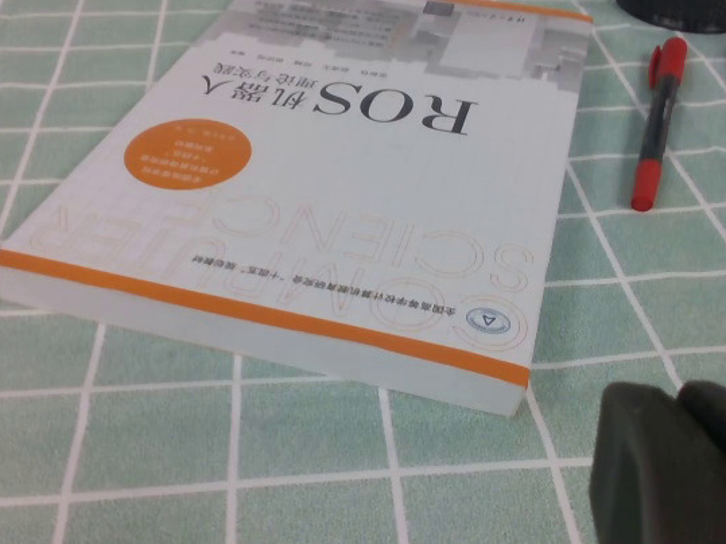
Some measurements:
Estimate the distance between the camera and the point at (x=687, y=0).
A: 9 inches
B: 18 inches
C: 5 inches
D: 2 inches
B
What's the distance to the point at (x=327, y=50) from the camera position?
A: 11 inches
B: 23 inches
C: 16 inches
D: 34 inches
C
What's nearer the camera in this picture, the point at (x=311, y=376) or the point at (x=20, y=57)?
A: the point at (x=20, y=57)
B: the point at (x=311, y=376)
B
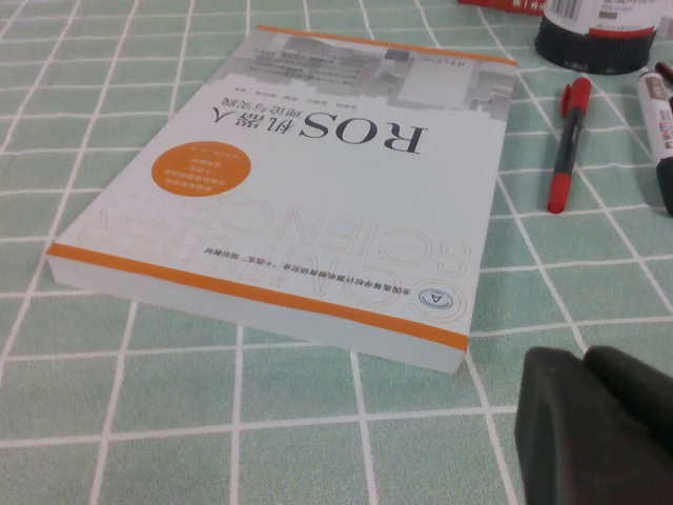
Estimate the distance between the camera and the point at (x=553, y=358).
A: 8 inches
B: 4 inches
B
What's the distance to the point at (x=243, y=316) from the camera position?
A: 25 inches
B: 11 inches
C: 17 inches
B
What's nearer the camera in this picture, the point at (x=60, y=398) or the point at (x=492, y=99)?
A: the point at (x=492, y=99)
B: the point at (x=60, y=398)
B
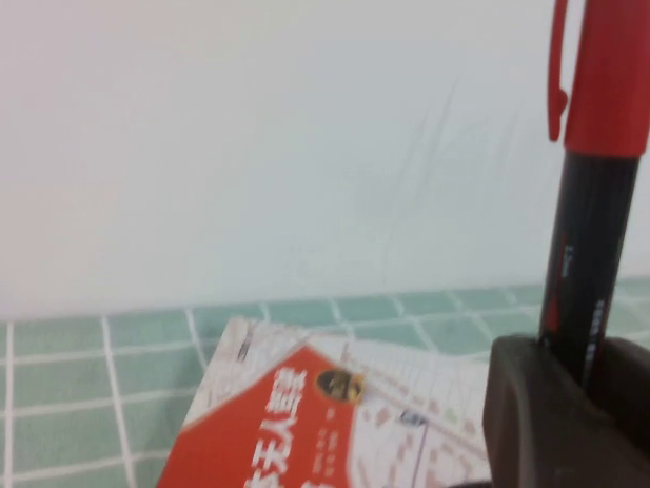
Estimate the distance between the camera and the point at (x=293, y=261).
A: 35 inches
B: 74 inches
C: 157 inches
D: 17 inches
D
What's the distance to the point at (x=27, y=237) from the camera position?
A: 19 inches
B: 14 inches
B
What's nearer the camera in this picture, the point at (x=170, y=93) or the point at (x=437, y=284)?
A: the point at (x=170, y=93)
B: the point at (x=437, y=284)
A
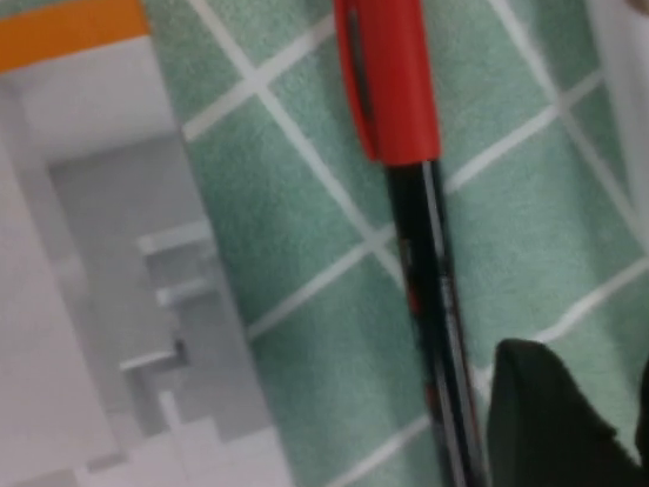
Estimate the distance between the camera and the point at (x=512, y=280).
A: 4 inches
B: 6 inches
B
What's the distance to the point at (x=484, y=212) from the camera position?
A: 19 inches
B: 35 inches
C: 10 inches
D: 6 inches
D
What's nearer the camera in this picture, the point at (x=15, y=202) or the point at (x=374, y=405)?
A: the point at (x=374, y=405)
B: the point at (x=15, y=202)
B
